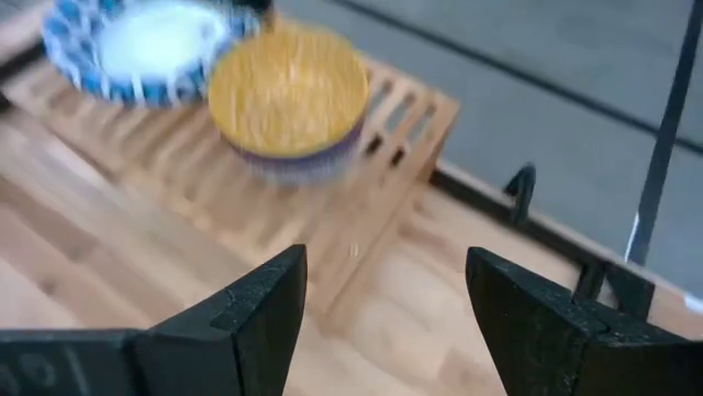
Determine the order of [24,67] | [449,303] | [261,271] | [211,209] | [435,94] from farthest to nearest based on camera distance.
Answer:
[24,67]
[449,303]
[435,94]
[211,209]
[261,271]

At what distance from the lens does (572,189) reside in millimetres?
1585

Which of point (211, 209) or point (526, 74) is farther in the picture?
point (526, 74)

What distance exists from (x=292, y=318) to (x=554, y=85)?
2.158 m

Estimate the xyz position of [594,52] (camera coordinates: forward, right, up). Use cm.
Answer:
(199.4, 134.9, 83.6)

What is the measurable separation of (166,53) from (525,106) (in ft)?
5.888

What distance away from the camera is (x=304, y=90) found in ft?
0.899

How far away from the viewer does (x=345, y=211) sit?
1.031 ft

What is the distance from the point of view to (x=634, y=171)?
1655mm

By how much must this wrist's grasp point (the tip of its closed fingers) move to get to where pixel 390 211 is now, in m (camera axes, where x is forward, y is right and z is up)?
(0.210, 0.020, 0.008)

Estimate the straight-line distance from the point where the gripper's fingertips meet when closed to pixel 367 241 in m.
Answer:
0.196

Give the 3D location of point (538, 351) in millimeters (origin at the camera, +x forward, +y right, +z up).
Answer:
(70, 36, -30)

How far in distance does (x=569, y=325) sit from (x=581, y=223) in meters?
1.726

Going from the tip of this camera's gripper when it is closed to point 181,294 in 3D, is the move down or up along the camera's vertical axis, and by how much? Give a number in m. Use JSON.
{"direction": "down", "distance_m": 0.098}

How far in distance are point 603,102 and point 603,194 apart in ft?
1.849

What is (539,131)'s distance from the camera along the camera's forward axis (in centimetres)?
171.5

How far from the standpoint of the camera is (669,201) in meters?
1.594

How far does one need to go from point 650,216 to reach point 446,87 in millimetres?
1087

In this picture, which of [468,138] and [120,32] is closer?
[120,32]

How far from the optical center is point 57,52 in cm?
30.7

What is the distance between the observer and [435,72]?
1.836 m

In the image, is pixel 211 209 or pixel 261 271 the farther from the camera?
pixel 211 209

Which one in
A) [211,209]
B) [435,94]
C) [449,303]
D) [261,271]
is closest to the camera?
[261,271]

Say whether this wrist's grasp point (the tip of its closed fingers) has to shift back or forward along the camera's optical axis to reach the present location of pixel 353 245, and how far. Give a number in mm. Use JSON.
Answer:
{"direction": "forward", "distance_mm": 192}

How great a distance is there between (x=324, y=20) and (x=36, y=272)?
1.855 m

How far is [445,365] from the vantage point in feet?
1.398

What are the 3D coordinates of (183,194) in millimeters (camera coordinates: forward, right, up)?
(313, -152, 5)
